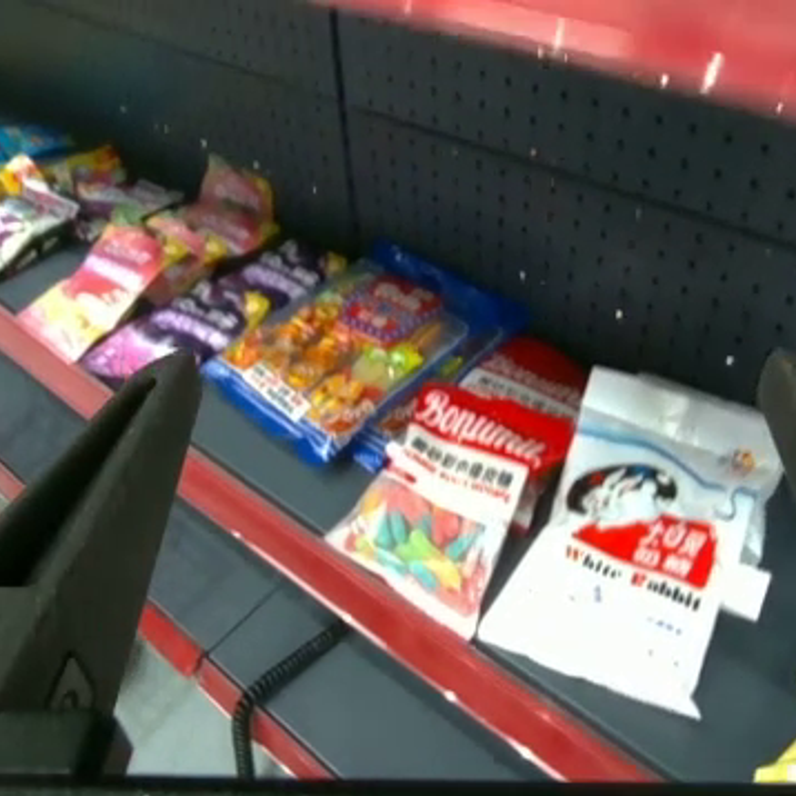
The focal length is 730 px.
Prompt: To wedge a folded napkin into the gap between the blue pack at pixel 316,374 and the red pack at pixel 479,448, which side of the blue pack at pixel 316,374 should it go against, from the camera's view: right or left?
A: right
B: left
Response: A

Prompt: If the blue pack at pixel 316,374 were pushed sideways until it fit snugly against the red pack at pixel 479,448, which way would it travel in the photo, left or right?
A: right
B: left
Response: A

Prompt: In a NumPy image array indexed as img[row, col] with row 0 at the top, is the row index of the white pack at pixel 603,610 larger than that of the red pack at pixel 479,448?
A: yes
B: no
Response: A

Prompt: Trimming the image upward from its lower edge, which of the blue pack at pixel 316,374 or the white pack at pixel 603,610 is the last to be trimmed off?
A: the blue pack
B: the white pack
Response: A

